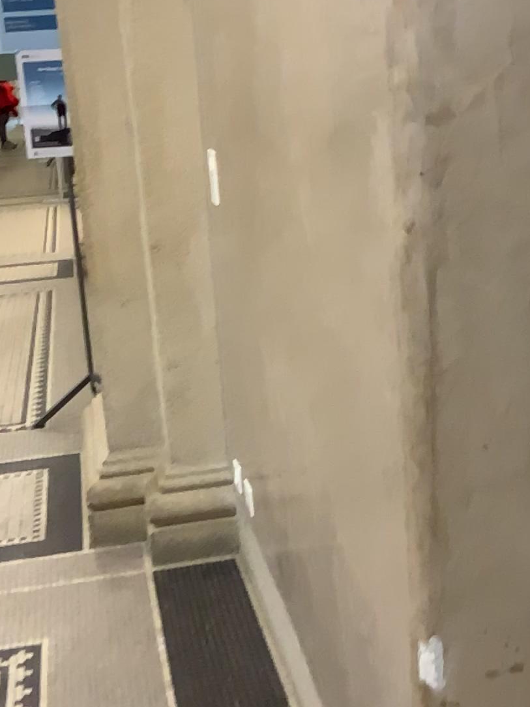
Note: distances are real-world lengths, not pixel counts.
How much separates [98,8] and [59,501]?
5.50 feet

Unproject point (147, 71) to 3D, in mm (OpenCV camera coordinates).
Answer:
(-329, -789, 2889)

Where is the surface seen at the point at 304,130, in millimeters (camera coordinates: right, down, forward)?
(61, -351, 1630)

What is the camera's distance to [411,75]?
1.12 m

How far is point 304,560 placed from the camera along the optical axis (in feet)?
6.83

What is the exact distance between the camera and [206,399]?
3.10 m

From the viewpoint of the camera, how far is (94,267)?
10.5ft

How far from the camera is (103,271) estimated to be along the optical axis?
125 inches

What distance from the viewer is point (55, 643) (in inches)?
109

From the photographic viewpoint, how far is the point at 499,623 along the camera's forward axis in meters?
1.32

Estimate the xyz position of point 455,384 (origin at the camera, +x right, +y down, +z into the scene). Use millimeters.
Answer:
(224, 36, 1229)

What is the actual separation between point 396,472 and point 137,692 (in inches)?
58.3

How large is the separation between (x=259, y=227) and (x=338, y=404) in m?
0.62

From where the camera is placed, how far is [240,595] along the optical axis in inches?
115

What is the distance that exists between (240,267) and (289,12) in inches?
33.6

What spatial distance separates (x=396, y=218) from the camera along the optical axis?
3.91 ft

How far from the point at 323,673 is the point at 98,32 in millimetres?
1880
